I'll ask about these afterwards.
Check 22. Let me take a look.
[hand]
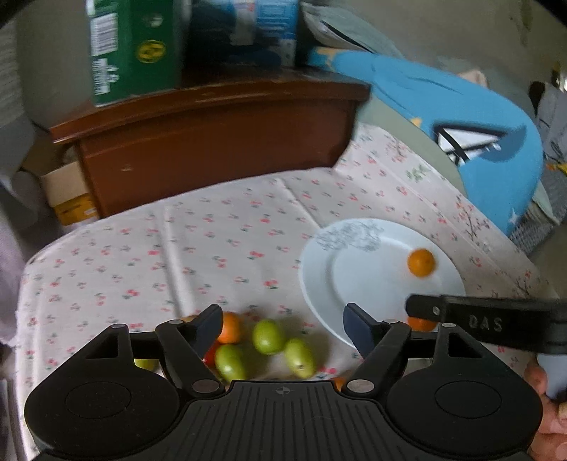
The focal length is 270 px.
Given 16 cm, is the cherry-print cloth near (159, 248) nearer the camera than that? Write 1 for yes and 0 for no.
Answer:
0
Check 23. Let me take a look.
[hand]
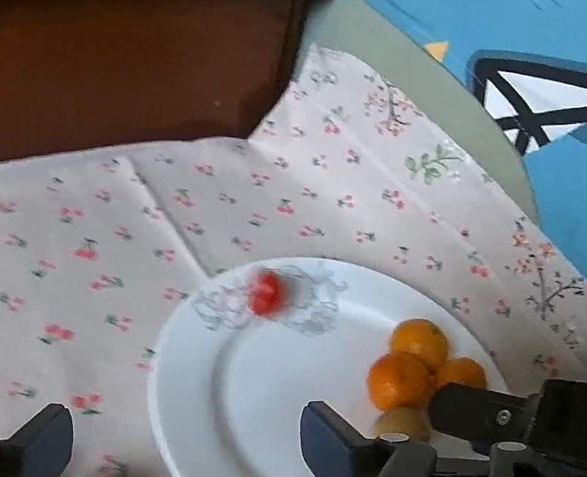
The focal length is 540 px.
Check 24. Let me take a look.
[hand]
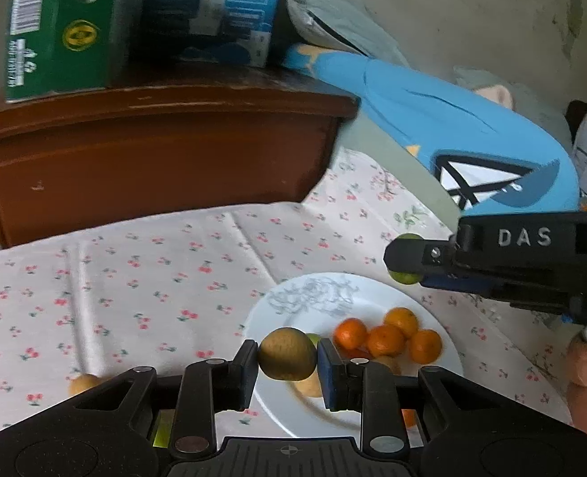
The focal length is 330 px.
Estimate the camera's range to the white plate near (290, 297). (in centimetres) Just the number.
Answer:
32.2
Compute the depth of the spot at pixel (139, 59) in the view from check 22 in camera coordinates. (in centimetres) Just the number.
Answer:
22.8
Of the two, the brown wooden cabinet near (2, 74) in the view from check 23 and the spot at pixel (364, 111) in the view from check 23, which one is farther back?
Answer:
spot at pixel (364, 111) in the view from check 23
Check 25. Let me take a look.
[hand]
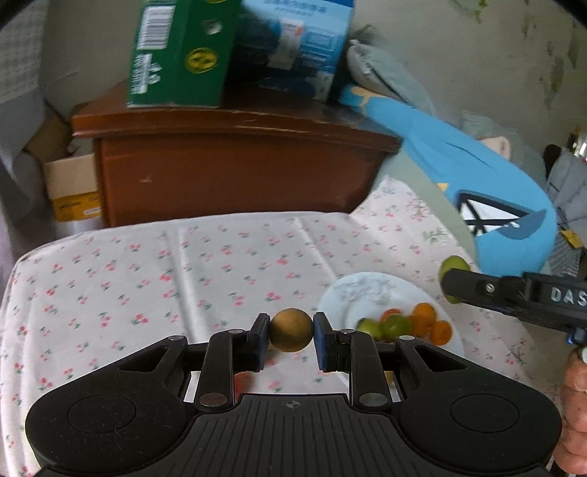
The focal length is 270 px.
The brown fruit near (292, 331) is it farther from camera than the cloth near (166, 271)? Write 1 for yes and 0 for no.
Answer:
0
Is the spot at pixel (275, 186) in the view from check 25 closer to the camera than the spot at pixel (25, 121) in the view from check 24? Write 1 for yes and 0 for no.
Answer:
0
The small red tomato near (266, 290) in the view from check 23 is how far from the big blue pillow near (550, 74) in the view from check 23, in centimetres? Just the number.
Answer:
21.5
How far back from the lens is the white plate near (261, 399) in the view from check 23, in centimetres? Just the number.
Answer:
26.7
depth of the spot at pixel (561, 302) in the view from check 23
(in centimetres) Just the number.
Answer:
30.3
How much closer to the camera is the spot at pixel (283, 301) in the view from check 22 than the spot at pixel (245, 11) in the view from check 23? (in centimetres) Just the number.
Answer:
11.8
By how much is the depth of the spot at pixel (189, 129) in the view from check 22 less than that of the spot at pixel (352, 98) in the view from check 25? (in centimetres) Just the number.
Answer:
20.2
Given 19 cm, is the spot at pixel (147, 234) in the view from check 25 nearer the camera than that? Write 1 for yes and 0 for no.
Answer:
0
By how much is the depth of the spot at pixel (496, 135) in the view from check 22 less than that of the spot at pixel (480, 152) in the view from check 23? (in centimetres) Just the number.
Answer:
11.5
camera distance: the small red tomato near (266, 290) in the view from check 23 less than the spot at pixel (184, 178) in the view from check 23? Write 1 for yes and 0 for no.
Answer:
1
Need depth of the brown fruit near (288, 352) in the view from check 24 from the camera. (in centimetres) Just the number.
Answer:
13.9
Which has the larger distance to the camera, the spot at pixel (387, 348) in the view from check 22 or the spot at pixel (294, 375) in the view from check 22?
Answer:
spot at pixel (294, 375) in the view from check 22
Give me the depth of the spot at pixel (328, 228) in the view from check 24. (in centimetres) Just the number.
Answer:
45.8
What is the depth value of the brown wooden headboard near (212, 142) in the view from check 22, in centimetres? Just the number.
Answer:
36.2
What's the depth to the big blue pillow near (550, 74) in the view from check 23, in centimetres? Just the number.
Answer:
28.6
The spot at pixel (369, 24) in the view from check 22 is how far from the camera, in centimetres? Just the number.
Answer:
40.3
